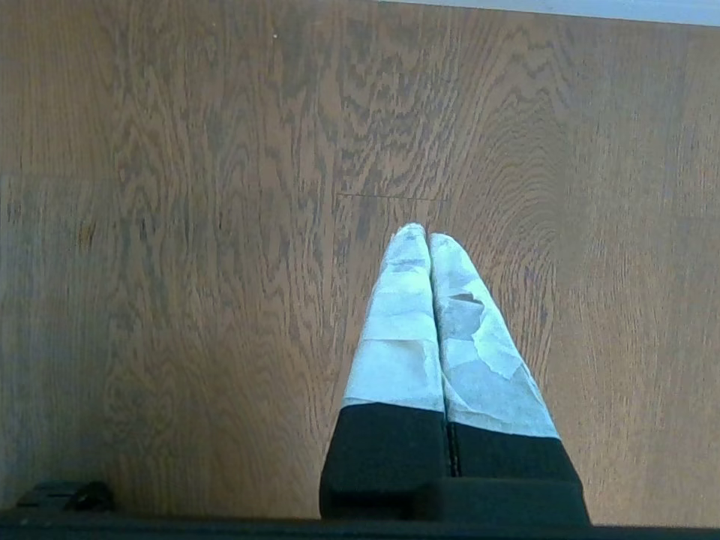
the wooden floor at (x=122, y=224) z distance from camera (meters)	0.563
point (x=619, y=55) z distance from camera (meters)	0.533
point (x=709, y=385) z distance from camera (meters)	0.560
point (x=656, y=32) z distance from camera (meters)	0.530
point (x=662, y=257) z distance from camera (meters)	0.550
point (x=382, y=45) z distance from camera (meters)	0.541
